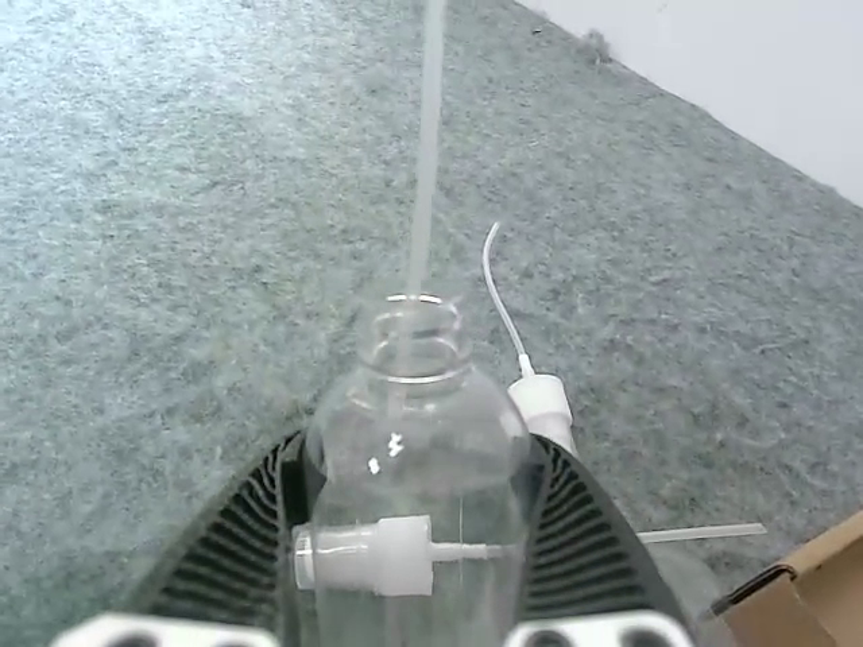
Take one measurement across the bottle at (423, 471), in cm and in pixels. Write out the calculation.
Actual size ≈ 4.4 cm
Endpoints: (305, 471), (529, 471)
Apparent size = 529 - 305 = 224 px
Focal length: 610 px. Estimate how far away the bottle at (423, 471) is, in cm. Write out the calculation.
Distance from the camera = focal length · actual size / apparent size = 610 · 4.4 / 224 = 12.0 cm
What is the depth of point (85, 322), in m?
0.229
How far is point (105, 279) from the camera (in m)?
0.243
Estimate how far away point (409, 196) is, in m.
0.301
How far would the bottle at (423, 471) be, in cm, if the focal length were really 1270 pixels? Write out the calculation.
Distance from the camera = focal length · actual size / apparent size = 1270 · 4.4 / 224 = 24.9 cm
